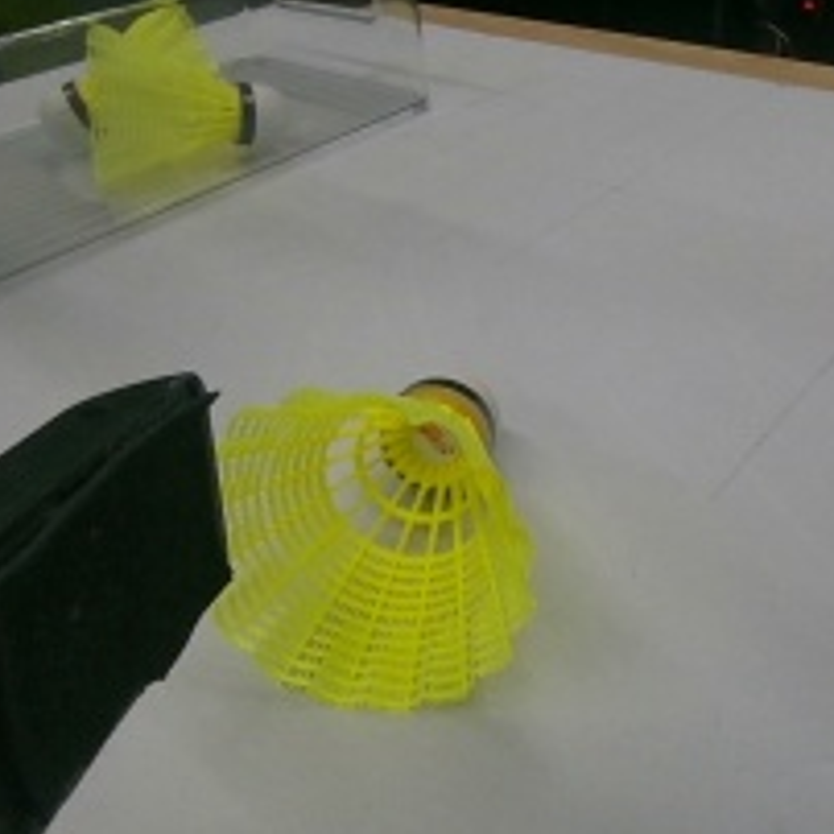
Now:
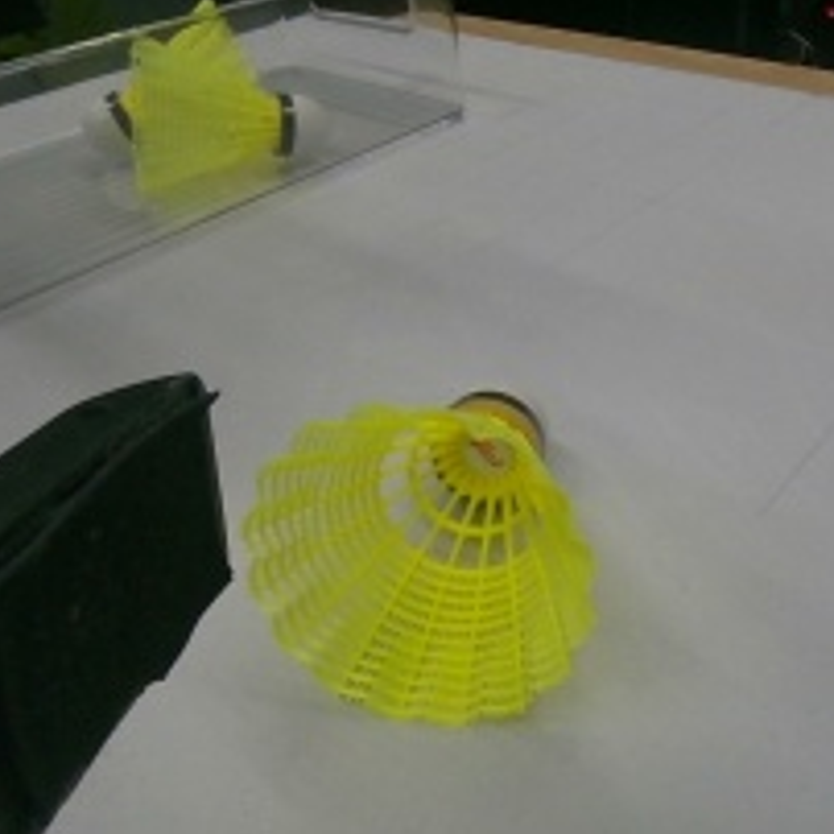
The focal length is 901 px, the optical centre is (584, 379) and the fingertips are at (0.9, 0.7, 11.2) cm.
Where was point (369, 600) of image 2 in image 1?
[314, 588]
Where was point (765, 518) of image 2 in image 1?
[716, 502]
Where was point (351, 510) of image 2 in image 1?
[295, 497]
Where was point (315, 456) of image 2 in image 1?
[256, 442]
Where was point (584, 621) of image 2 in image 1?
[524, 606]
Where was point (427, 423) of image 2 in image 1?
[372, 409]
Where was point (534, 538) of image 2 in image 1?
[481, 525]
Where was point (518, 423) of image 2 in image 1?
[467, 410]
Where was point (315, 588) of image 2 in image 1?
[258, 575]
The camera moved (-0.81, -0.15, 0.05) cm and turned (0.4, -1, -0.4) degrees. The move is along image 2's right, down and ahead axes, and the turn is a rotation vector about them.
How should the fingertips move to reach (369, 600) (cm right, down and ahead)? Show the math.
Match in image 1: (314, 588)
Lens distortion: small
Without the rotation = (314, 588) rotated by (-0.4, 1, 0.4) degrees = (329, 592)
Disparity in x = 329 - 369 = -40 px
Pixels from centre = 329 - 584 = -255 px
Depth = (focal length * move right - pixels from centre * move ahead) / disparity = (901 * (-0.81) - (-255) * 0.05) / (-40) = (-729.81 - (-12.75)) / (-40) = -717.06 / (-40) = 17.9 cm
Right of the camera = (x - centre x) * depth / focal length = (369 - 584) * 17.9 / 901 = -4.3 cm
Down from the camera = (y - centre y) * depth / focal length = (600 - 379) * 17.9 / 901 = 4.4 cm
Offset = (right, down, depth) - fingertips = (-4.3, 4.4, 17.9) - (0.9, 0.7, 11.2) = (-5.2, 3.7, 6.7) cm
Between the fingers? no
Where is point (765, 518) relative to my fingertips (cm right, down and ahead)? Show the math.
Match in image 1: (716, 502)
Lens distortion: small
Without the rotation = (716, 502) rotated by (-0.4, 1, 0.4) degrees = (731, 510)
Disparity in x = 731 - 765 = -34 px
Pixels from centre = 731 - 584 = 147 px
Depth = (focal length * move right - pixels from centre * move ahead) / disparity = (901 * (-0.81) - 147 * 0.05) / (-34) = (-729.81 - 7.35) / (-34) = -737.16 / (-34) = 21.7 cm
Right of the camera = (x - centre x) * depth / focal length = (765 - 584) * 21.7 / 901 = 4.4 cm
Down from the camera = (y - centre y) * depth / focal length = (518 - 379) * 21.7 / 901 = 3.3 cm
Offset = (right, down, depth) - fingertips = (4.4, 3.3, 21.7) - (0.9, 0.7, 11.2) = (3.5, 2.6, 10.5) cm
Between the fingers? no
